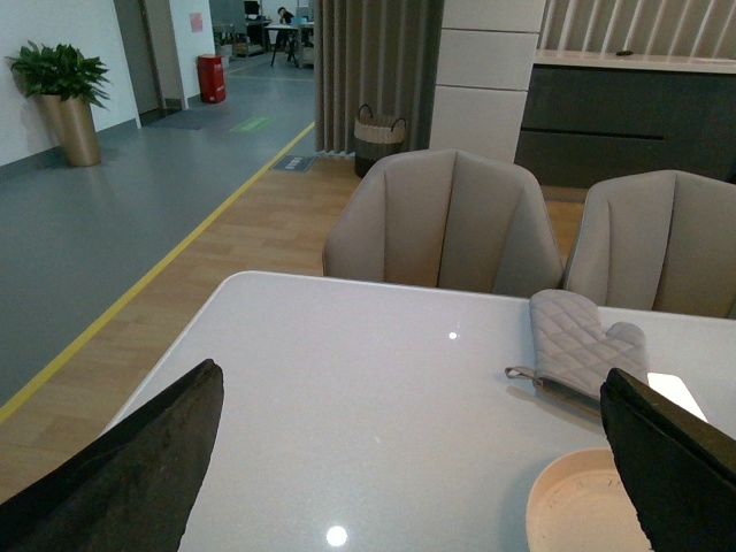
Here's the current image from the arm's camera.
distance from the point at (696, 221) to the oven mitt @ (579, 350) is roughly 44.6 cm
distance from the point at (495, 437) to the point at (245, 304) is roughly 44.0 cm
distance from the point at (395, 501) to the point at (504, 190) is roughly 61.4 cm
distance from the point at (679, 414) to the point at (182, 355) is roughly 64.0 cm
